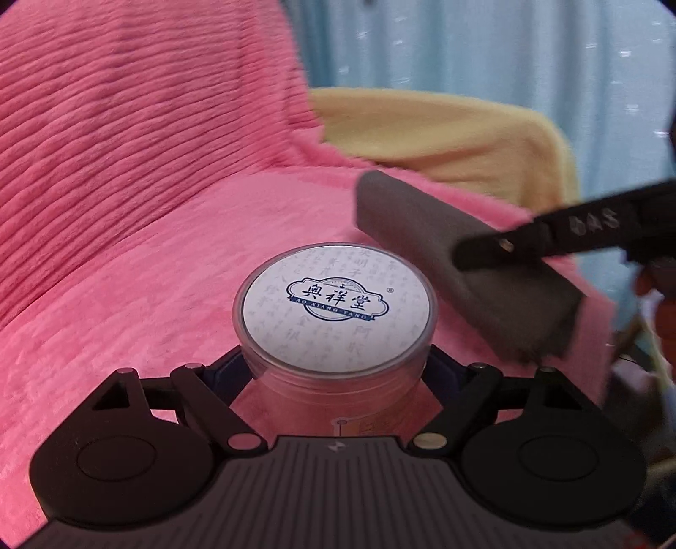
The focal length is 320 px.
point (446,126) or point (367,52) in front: Point (446,126)
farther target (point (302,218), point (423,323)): Point (302,218)
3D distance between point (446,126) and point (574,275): 287 mm
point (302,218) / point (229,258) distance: 107 mm
